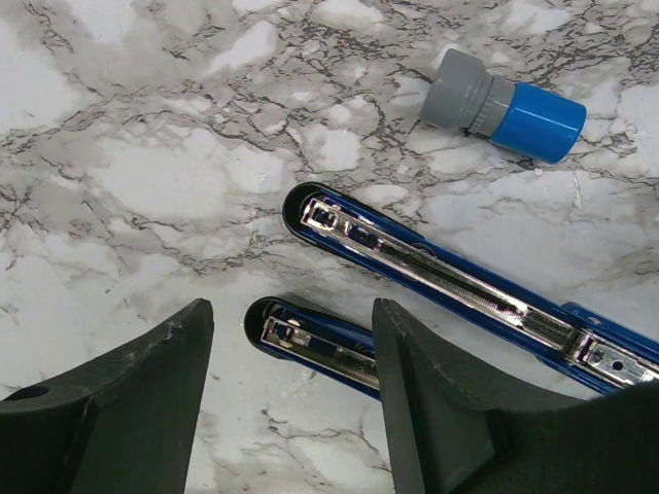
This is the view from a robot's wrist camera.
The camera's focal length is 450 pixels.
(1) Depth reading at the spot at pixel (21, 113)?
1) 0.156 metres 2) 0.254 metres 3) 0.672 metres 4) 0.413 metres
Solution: 2
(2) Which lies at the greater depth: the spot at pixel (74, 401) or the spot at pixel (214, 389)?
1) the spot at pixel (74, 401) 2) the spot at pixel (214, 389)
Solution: 2
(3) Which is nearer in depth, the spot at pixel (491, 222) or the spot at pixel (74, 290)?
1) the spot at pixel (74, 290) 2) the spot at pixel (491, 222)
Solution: 2
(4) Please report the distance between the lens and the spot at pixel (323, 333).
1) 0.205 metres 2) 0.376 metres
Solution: 1
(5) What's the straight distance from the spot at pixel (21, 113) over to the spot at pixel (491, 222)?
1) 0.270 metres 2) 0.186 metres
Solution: 1
